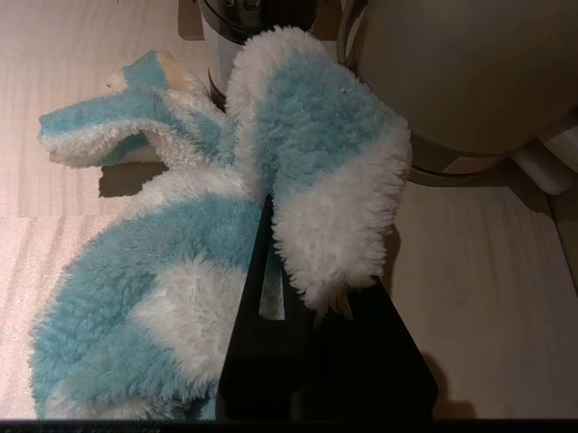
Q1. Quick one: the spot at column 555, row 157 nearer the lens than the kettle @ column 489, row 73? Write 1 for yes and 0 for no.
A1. 0

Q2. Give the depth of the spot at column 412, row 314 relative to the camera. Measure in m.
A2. 0.256 m

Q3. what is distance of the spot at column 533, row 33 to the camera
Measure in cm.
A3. 17.0 cm

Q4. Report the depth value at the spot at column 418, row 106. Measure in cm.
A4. 22.7 cm

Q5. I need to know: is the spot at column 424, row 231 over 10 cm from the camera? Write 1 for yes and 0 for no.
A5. 1

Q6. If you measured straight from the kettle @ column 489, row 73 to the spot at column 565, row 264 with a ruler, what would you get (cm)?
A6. 16.7 cm

